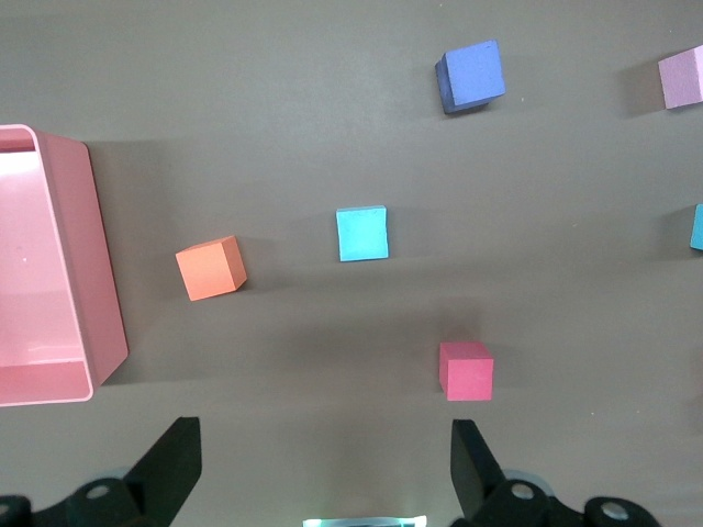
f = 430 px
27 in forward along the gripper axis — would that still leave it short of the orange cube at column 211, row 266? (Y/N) N
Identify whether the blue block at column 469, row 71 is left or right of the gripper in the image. Right
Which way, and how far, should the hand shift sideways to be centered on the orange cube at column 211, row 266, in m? Left: 0.16 m
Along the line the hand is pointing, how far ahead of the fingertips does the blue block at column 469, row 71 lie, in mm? 331 mm
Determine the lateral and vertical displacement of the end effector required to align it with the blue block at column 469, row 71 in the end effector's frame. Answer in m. Right: 0.14 m, up: 0.25 m
